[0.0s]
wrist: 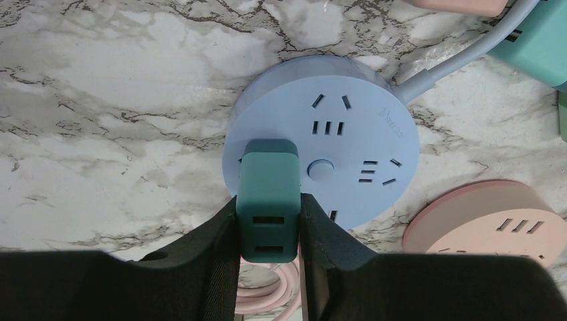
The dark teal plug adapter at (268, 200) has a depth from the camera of 0.115 metres.
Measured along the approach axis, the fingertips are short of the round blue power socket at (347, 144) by 0.022 metres.
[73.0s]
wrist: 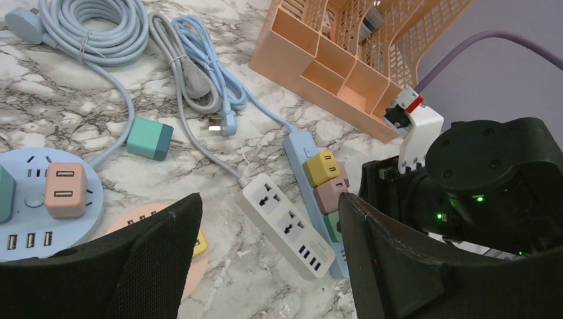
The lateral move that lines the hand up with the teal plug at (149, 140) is 0.151 metres to the left.
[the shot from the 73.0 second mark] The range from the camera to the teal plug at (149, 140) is 0.340 metres.
